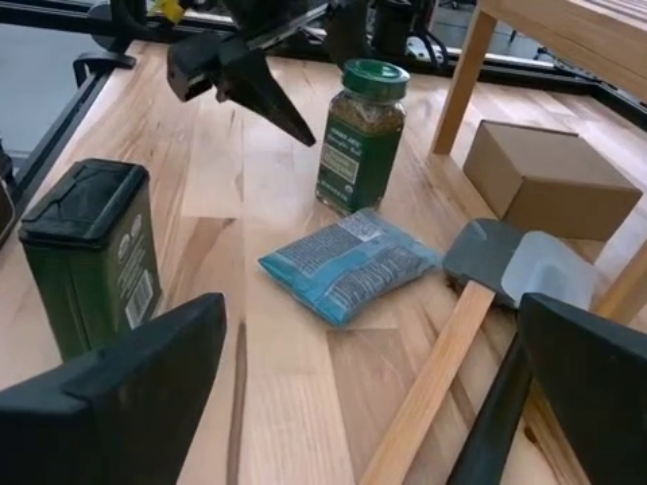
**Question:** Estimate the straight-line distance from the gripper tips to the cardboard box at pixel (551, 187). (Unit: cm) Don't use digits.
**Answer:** twenty-eight centimetres

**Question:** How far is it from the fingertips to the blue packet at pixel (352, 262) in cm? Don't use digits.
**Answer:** fifteen centimetres

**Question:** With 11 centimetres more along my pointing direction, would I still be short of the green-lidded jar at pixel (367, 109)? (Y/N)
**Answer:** Y

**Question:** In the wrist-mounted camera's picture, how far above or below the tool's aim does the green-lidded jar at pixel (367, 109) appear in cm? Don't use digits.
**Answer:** up by four centimetres

